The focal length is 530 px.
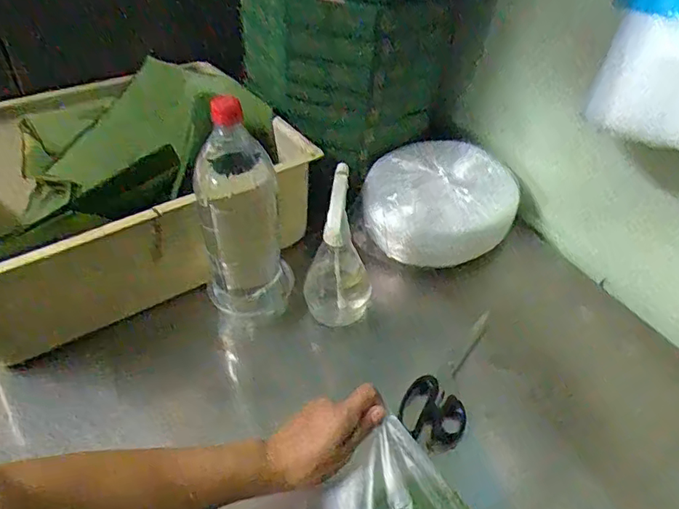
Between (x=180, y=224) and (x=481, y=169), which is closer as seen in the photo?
(x=180, y=224)

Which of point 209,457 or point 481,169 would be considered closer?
point 209,457

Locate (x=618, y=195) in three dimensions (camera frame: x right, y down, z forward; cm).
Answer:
(39.6, -8.4, 75.1)

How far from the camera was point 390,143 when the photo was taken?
87.4cm

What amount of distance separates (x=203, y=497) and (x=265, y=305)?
0.30m

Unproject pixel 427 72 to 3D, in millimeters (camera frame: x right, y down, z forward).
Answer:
(134, -276, 802)

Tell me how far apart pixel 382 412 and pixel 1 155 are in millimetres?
687

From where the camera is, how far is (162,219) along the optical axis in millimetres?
635

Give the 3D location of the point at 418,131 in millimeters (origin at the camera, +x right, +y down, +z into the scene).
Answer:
(131, -205, 881)

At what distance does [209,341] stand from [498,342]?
0.39m

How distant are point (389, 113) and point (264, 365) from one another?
0.43m

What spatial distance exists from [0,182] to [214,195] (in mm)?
419

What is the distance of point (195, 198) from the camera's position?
0.63 metres

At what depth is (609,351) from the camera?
0.71 m

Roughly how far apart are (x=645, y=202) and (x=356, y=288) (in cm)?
40.9

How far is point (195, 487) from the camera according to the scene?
418mm

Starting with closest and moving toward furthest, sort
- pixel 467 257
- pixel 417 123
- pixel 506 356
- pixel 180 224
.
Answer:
pixel 180 224, pixel 506 356, pixel 467 257, pixel 417 123

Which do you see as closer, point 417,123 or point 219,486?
point 219,486

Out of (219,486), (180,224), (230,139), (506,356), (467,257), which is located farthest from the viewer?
(467,257)

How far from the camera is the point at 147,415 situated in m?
0.71

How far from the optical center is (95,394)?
2.269 feet

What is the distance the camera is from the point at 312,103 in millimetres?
779

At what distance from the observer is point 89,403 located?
2.266 feet
